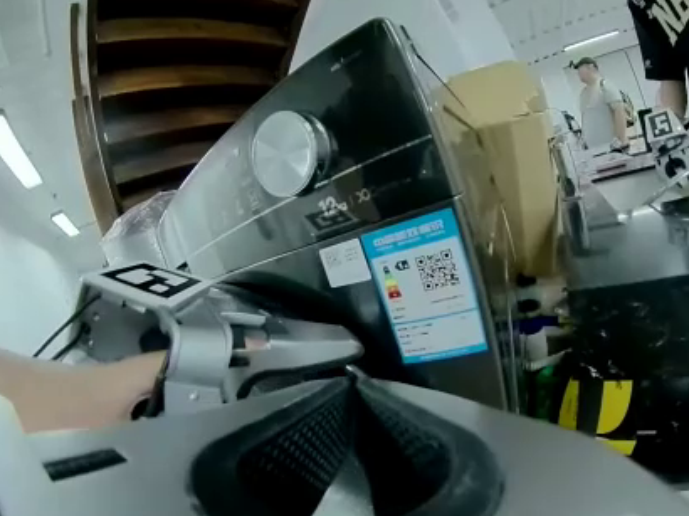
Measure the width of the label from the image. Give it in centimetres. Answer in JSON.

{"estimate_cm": 6.6}

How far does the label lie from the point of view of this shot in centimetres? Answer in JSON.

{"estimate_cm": 17.1}

